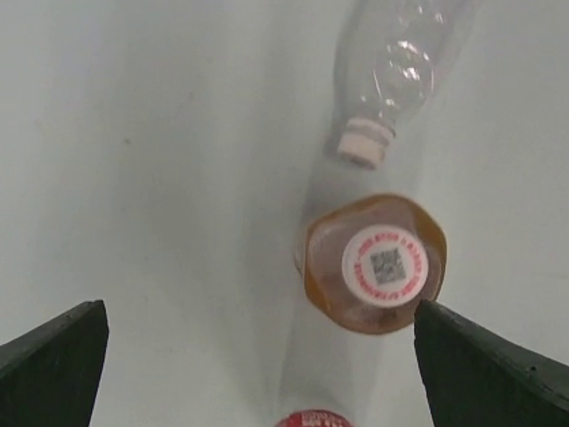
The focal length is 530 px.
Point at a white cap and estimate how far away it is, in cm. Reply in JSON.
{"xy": [363, 143], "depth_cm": 33.4}
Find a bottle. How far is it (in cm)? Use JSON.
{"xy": [402, 41], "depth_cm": 32.8}
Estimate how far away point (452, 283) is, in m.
0.368
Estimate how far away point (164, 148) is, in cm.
38.6
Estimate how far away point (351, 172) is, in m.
0.375
